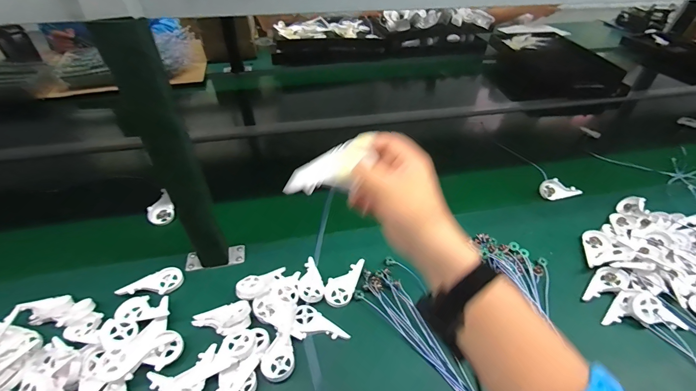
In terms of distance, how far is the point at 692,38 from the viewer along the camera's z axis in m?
1.552

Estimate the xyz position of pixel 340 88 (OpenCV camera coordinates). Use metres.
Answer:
(-0.031, -0.466, 1.437)

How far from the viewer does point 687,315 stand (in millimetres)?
526

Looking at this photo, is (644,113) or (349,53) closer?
(349,53)

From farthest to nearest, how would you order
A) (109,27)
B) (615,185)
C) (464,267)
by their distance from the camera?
1. (615,185)
2. (109,27)
3. (464,267)

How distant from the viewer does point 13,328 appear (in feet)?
1.554

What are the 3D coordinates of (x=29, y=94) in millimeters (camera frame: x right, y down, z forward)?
(-980, -310, 1012)

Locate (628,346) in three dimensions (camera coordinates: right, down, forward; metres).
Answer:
(0.419, 0.226, 0.491)

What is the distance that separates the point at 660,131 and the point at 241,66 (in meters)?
2.099

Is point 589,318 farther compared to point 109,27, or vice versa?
point 589,318

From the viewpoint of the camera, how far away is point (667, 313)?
513 millimetres

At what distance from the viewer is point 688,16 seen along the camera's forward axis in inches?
58.85

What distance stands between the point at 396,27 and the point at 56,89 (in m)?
1.214

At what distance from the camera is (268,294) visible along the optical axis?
0.521m

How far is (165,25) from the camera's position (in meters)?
1.455

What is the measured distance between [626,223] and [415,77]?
1022mm

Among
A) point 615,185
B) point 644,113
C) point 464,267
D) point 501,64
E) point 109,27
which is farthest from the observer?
point 644,113

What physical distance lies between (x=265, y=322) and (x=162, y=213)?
34.6cm

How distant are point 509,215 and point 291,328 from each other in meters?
0.496

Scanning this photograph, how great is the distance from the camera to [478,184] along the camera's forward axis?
2.565ft

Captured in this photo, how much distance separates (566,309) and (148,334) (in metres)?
0.652

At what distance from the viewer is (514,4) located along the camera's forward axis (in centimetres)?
177.3
